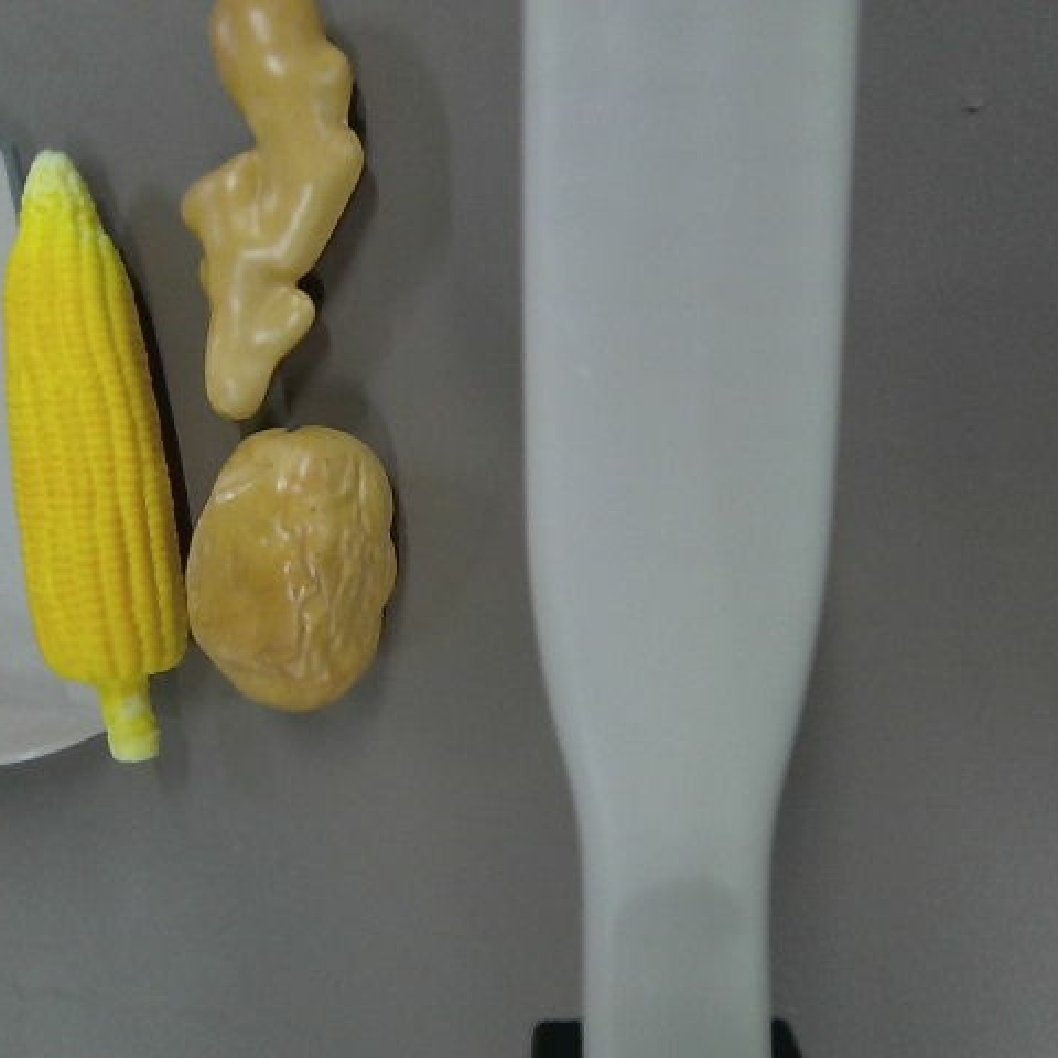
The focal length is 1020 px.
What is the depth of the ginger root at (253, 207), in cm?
32.9
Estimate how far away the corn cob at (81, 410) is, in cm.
35.6
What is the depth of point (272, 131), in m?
0.317
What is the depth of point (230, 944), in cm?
39.6
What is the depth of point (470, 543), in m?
0.337
